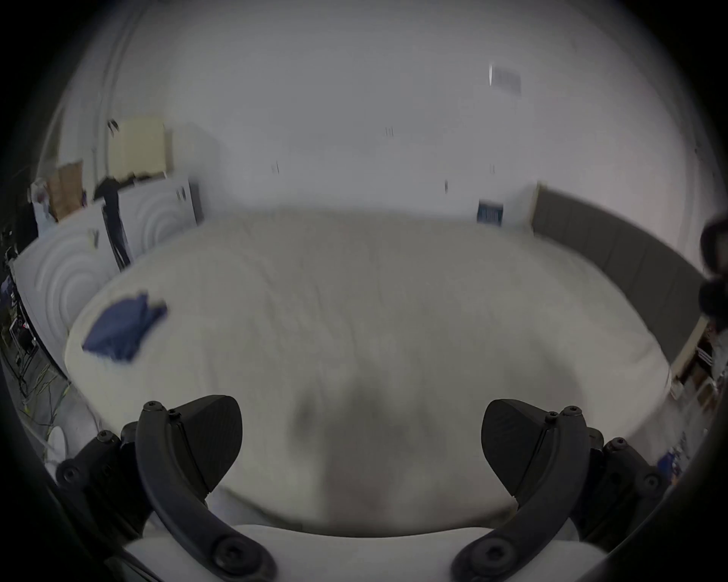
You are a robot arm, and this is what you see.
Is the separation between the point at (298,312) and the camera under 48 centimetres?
Yep

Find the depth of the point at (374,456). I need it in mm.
Roughly 186 millimetres

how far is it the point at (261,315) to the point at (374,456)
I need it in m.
Roughly 0.291 metres

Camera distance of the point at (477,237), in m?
Roughly 0.796 metres

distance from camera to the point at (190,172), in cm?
Roughly 102.4 centimetres

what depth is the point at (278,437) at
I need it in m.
Roughly 0.194 metres

